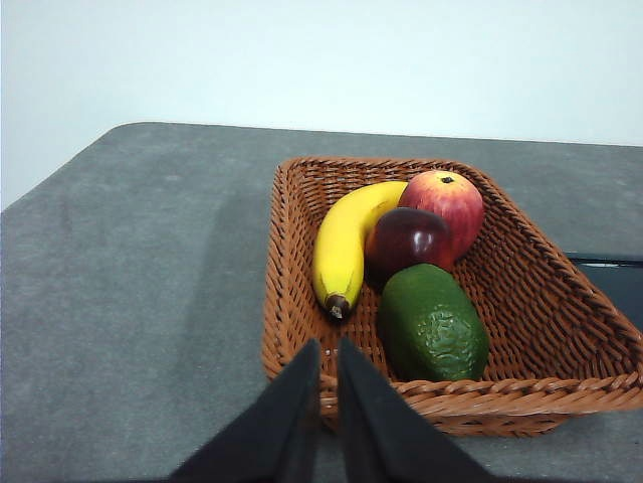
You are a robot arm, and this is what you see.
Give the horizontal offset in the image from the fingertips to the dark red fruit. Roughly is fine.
2 inches to the right
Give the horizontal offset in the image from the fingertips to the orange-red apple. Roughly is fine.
4 inches to the right
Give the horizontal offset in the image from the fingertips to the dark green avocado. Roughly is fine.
2 inches to the right
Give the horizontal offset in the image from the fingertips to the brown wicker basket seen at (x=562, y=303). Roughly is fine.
6 inches to the right
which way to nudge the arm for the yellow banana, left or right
right
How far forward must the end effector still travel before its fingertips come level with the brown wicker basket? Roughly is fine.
6 inches
